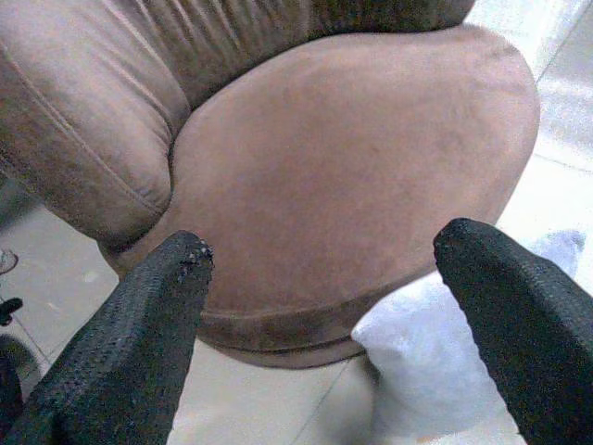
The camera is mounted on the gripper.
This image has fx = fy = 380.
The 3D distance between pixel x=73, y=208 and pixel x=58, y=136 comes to 89 millimeters.
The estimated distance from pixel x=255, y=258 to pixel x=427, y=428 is 401 millimeters.
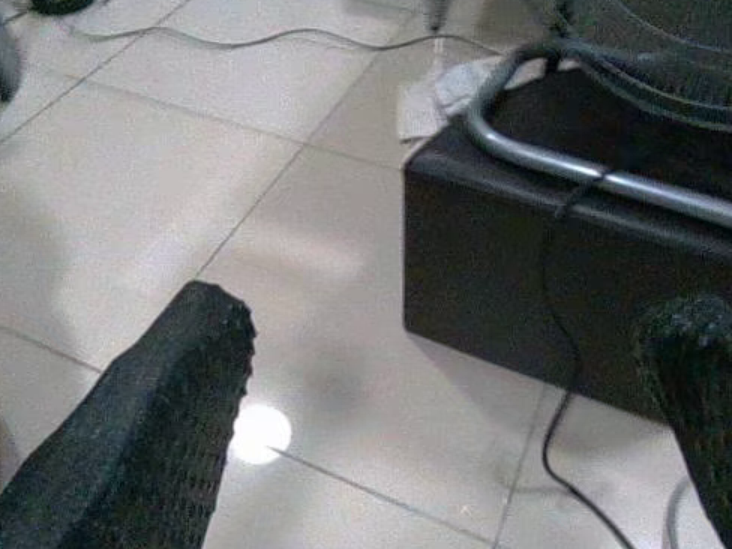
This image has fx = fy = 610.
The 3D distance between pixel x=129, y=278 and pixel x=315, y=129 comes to 462 millimeters.
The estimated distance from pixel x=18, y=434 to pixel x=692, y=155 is 900 millimeters.
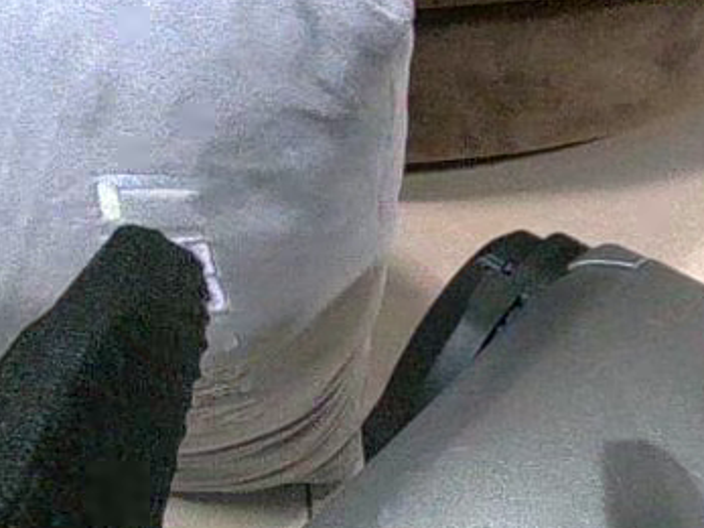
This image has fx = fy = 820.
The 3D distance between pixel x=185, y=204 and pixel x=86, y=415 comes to 118 millimeters.
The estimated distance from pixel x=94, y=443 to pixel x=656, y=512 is 83 millimeters.
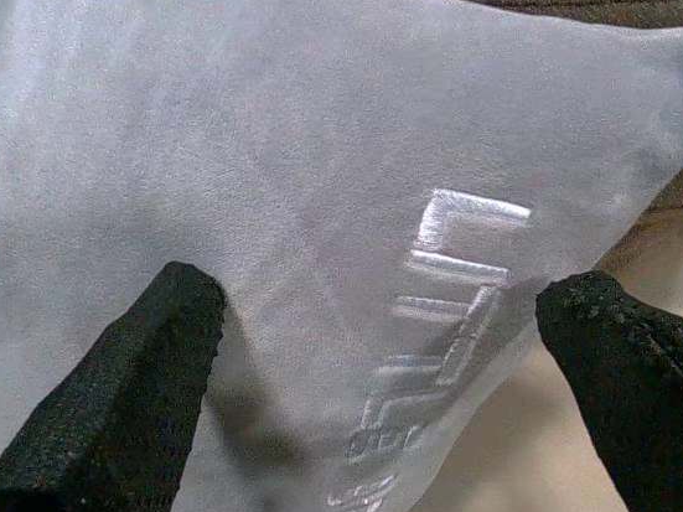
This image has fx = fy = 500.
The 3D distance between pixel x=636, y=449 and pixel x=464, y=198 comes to 52 millimeters.
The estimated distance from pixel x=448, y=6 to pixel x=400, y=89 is 20 millimeters.
